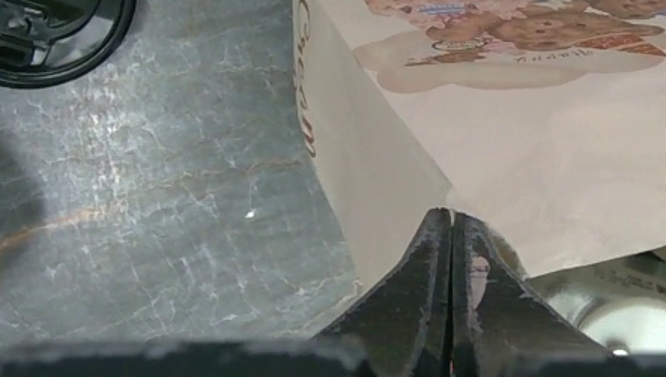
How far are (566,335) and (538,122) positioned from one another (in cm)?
7.8

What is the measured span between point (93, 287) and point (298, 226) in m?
0.116

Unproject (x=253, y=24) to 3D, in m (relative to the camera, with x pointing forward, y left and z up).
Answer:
(0.373, 0.043, 0.092)

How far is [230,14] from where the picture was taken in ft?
1.214

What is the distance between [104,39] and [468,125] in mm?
250

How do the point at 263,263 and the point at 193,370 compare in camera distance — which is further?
the point at 263,263

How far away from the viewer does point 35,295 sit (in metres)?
0.396

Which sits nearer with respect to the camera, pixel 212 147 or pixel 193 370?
pixel 193 370

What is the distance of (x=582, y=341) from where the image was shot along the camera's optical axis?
0.074 metres

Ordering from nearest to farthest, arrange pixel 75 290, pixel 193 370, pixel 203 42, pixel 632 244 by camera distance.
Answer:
pixel 193 370, pixel 632 244, pixel 203 42, pixel 75 290

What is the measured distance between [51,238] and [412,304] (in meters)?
0.337

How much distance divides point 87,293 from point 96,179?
6.6 centimetres

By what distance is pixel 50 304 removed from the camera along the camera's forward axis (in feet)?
1.309

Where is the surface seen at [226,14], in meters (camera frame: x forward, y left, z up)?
(0.370, 0.057, 0.096)

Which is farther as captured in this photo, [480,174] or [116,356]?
[480,174]

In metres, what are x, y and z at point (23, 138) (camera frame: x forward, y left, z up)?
(0.374, 0.158, 0.027)

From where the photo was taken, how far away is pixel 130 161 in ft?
1.261

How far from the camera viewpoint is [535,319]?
0.083 m

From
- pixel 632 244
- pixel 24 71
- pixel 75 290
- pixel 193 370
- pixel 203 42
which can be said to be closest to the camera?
pixel 193 370

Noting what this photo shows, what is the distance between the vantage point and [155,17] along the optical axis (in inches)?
14.41

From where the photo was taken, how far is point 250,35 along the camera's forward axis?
0.374 meters

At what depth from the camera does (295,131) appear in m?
0.392
